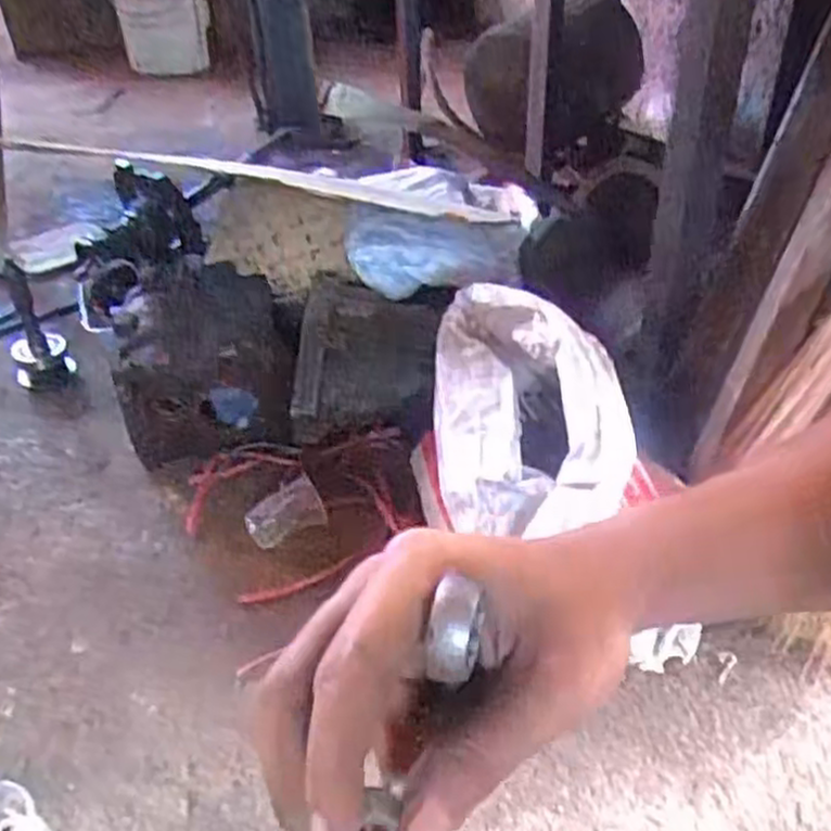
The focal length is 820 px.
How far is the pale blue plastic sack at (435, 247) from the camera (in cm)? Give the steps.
Opposite edges: (345, 248), (518, 269)
Physical span ≈ 25.4 cm
Span in pixels = sqrt((518 - 345)^2 + (269 - 248)^2) = 174 px
Depth = focal length * physical span / span in pixels = 820 * 25.4 / 174 = 119.7 cm
